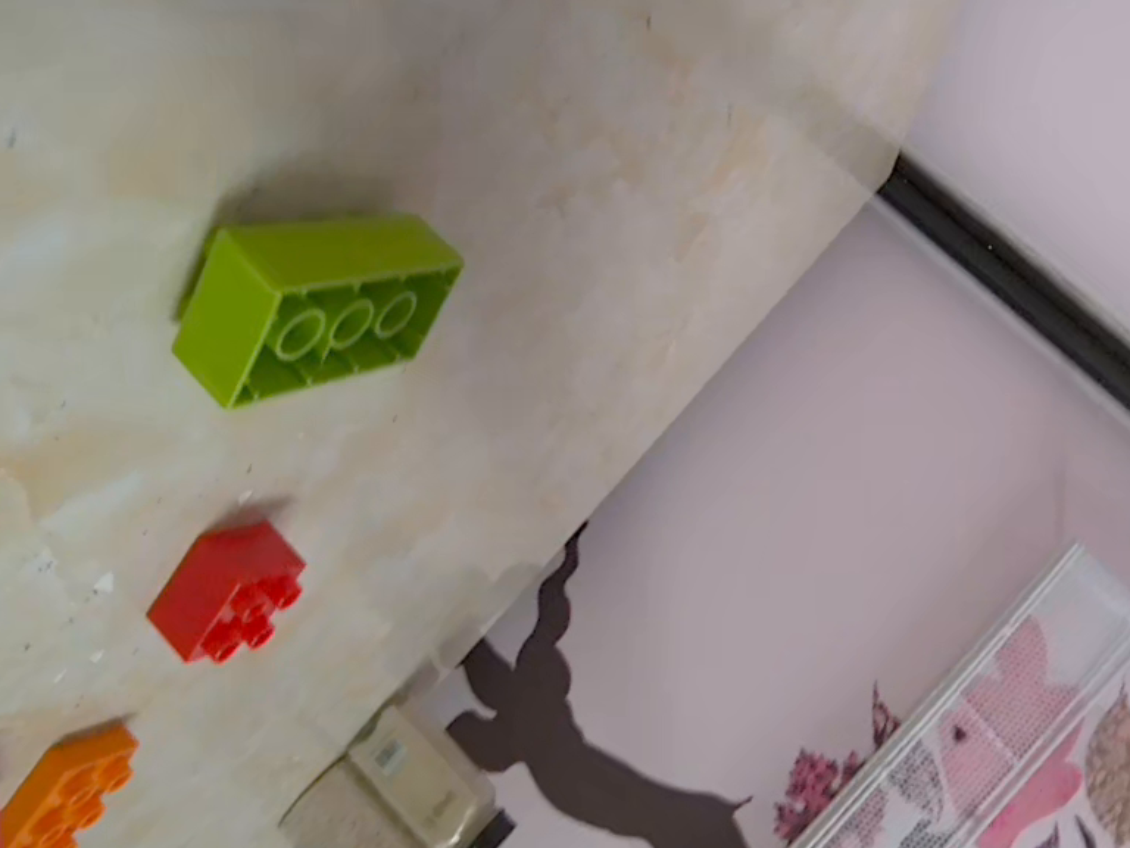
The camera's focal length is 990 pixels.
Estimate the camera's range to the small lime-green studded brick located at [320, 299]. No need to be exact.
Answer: Its depth is about 9 inches.
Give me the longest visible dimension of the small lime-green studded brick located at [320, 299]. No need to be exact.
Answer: Around 3 inches, longest side.
